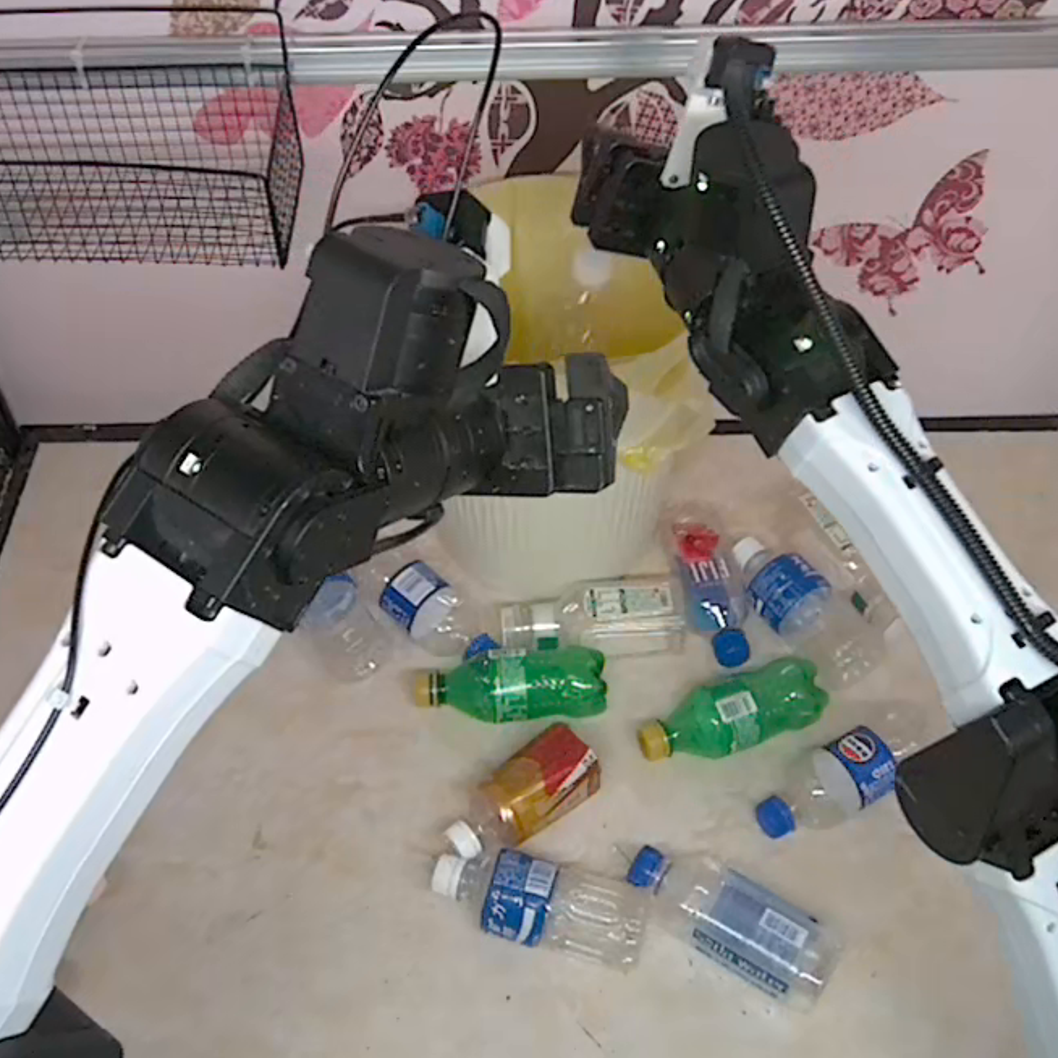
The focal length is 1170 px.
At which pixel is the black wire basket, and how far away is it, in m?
(44, 141), 0.962 m
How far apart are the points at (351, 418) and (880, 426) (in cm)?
29.7
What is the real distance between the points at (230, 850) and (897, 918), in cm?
52.6
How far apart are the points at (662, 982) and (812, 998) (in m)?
0.11
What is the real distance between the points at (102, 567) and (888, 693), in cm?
78.2
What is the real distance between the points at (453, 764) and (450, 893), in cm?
13.5
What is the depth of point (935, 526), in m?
0.60
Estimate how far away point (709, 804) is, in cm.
96.0
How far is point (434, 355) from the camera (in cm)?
46.8
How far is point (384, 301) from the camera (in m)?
0.44
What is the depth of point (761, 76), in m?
0.68
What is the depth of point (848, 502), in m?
0.63
